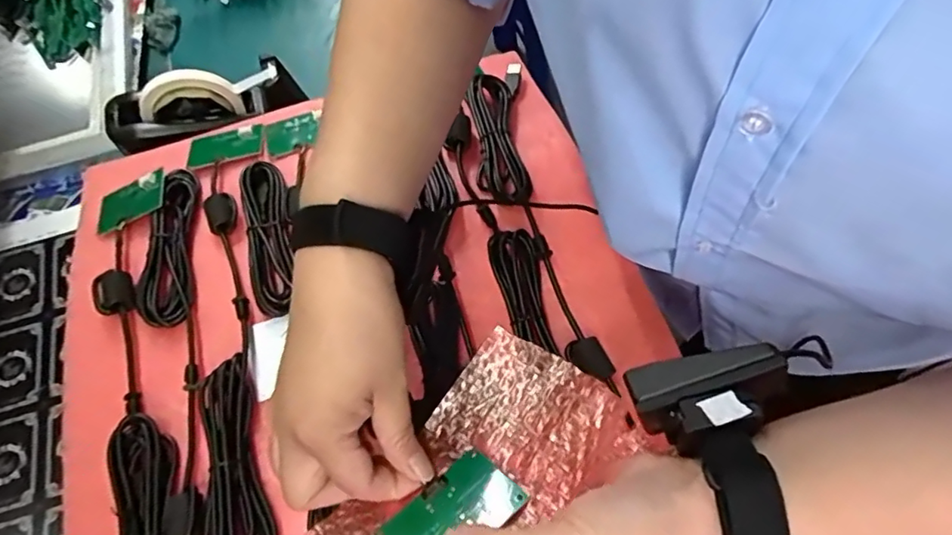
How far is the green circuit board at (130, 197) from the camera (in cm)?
48.6
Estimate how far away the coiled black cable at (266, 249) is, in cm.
45.9
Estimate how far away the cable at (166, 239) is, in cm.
45.9
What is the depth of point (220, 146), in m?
0.52
